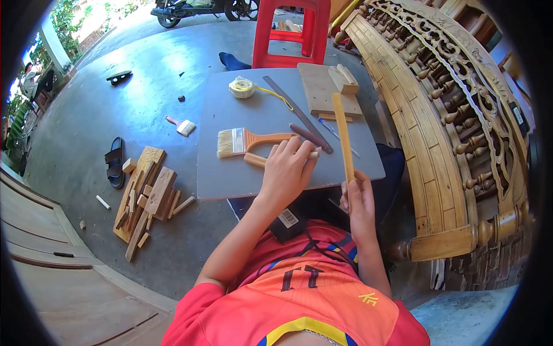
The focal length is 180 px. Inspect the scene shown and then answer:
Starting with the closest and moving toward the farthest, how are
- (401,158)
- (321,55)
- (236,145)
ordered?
(236,145)
(401,158)
(321,55)

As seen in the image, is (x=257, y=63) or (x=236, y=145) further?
(x=257, y=63)

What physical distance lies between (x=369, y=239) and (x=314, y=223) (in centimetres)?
13.7

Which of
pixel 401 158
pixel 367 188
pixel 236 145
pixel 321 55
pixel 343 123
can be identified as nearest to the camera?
pixel 343 123

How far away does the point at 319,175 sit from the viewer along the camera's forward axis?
0.387 metres

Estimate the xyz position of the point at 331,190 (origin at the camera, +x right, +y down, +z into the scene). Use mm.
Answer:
(150, 42, 437)

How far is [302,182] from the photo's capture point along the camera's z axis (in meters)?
0.323

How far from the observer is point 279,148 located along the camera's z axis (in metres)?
0.332

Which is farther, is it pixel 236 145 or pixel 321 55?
pixel 321 55

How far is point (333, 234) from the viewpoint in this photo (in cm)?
37.8

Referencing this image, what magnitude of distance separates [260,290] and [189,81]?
0.978m

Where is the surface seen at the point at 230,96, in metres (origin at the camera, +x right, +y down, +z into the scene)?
(-0.115, -0.210, 0.443)

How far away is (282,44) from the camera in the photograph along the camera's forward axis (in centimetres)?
99.0

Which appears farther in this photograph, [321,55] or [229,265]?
[321,55]

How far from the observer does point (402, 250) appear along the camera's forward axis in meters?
0.425

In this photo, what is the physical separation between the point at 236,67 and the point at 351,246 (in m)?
0.876

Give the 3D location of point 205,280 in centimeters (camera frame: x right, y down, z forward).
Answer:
(-13.7, 21.7, 29.7)

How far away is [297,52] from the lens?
3.134 ft

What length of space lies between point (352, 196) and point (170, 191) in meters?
0.548

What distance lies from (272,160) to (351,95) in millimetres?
340

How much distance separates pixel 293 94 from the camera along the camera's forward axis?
0.463 m

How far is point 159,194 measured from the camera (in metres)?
0.502

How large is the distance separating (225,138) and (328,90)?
0.321m
